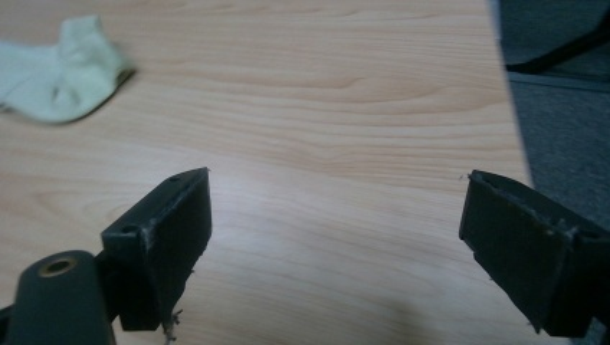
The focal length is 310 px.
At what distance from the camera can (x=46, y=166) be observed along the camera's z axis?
178mm

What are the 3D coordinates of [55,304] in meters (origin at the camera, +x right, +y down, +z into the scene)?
(-0.040, 0.021, 0.050)

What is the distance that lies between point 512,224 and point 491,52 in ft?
0.647

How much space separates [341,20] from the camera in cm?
26.2

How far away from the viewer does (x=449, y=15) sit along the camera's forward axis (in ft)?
0.848

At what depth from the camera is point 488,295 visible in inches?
4.77

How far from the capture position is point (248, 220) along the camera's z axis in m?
0.148

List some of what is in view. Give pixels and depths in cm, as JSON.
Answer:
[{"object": "sock", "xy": [61, 71], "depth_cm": 21.9}]

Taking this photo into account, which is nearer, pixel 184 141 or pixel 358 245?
pixel 358 245

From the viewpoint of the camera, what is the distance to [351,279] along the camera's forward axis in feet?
0.420

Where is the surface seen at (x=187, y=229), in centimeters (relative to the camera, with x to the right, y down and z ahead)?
(-3.0, 1.4, 7.9)

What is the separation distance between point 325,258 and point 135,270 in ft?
0.279

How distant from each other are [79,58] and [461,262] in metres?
0.271

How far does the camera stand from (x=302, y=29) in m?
0.257

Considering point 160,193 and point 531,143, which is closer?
point 160,193

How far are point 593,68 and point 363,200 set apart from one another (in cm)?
150.3

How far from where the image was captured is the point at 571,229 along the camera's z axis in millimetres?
62
